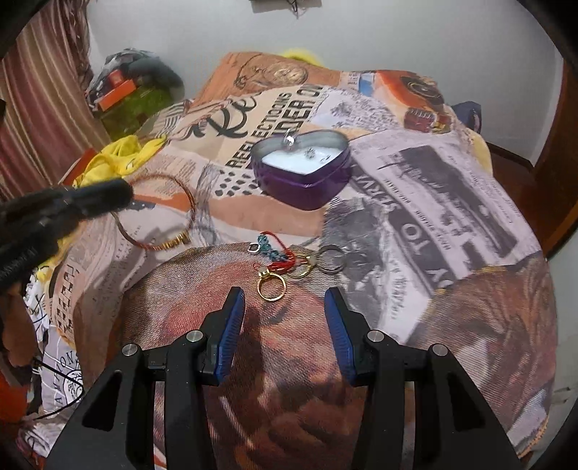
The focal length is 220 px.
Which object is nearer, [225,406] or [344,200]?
[225,406]

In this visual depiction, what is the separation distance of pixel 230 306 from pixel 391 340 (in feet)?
0.237

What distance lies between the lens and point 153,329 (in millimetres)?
124

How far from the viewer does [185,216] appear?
18.4cm

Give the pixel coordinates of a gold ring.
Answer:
(272, 286)

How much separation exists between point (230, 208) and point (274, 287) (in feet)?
0.306

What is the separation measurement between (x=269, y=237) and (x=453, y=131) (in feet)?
1.305

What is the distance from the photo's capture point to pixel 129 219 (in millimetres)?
181

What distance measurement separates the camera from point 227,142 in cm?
29.0

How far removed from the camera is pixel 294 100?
1.085ft

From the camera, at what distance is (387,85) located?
491 millimetres

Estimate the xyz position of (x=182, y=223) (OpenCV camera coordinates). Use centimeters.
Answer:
(-8.5, -1.3, 17.9)

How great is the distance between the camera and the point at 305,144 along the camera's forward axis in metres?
0.221

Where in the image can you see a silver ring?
(331, 263)

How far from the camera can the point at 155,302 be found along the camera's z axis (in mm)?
137

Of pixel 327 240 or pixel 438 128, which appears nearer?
pixel 327 240

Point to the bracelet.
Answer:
(155, 246)

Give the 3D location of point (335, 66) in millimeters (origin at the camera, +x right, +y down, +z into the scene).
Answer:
(335, -1066, 1049)

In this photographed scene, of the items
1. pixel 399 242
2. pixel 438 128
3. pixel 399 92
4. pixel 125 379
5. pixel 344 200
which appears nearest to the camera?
pixel 125 379

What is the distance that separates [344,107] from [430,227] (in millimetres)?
252
